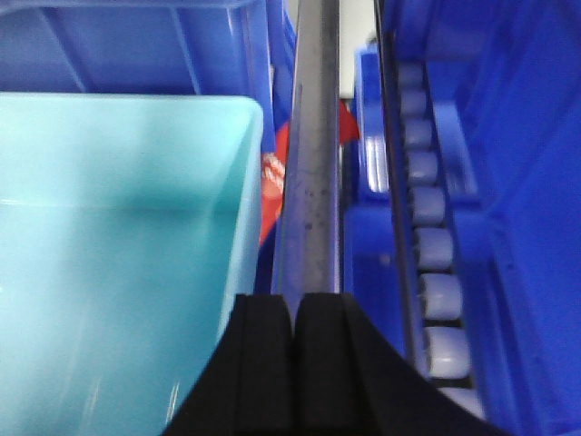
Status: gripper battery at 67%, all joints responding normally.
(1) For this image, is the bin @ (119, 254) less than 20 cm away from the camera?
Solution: no
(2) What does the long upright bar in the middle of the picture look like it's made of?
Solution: It looks like it's made of metal.
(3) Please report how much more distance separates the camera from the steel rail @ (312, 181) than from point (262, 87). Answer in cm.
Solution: Close to 4.6 cm.
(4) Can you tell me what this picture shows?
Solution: A dark gripper points toward a metal bar and a row of pale rollers, with a pale teal container on the left and blue surfaces around them.
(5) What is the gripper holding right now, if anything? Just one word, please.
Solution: Nothing
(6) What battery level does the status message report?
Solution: The status message reports a battery level of 67%.
